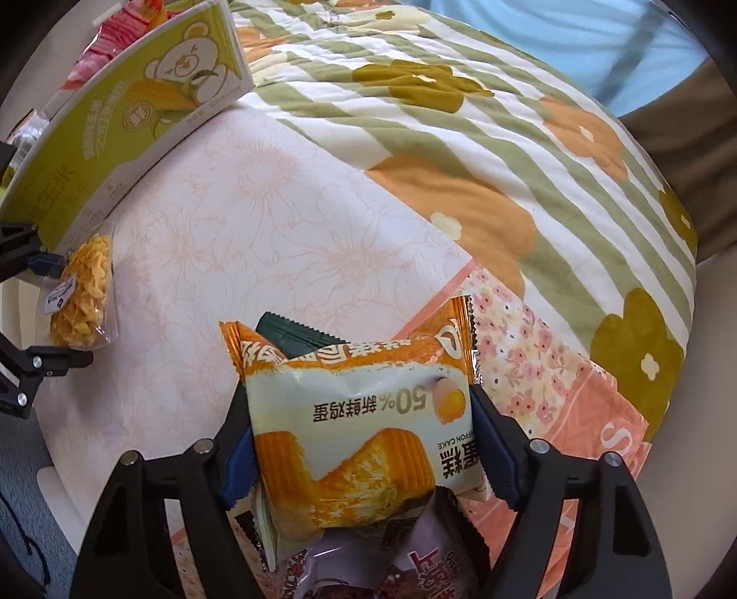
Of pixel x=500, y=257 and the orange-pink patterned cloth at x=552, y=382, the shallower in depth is the orange-pink patterned cloth at x=552, y=382.
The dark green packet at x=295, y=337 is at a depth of 0.147 meters.
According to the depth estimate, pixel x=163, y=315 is 0.153 meters from the camera.
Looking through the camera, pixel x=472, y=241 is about 0.371 meters away.
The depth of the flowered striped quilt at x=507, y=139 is 0.415 meters.
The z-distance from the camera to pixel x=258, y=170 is 0.180 meters.
